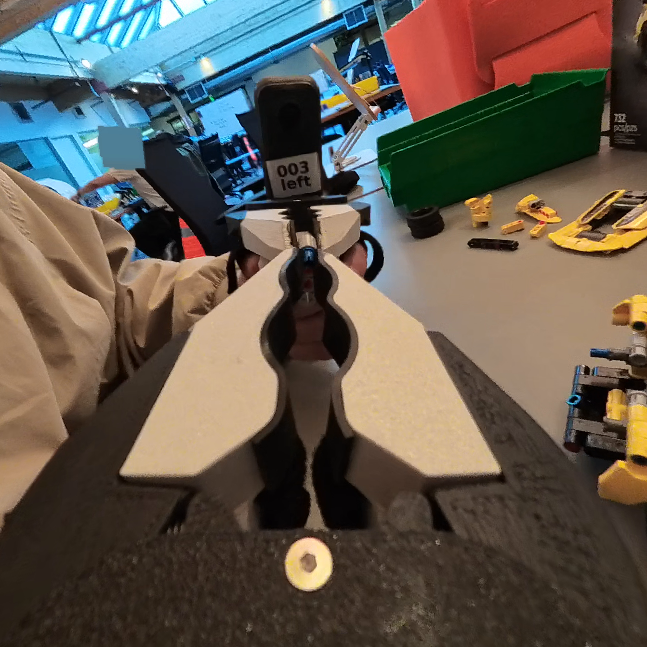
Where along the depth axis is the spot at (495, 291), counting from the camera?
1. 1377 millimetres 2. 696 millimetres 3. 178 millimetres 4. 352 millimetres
4. 352 millimetres
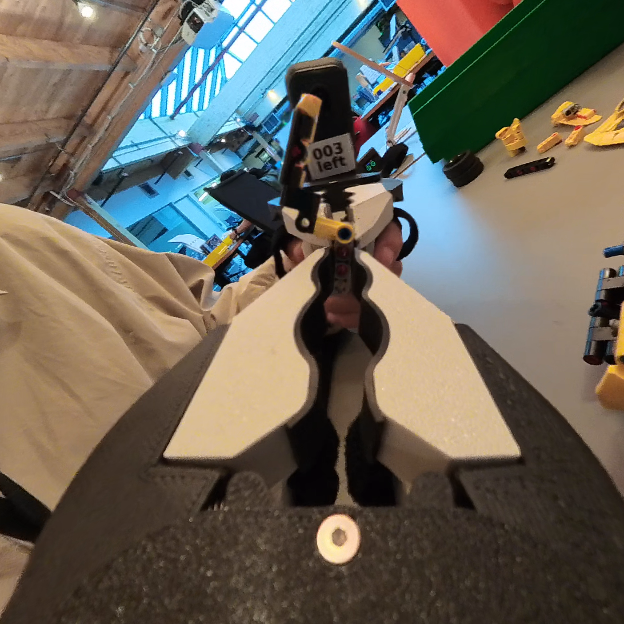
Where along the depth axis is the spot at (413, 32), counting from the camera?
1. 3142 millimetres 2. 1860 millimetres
1. 3142 millimetres
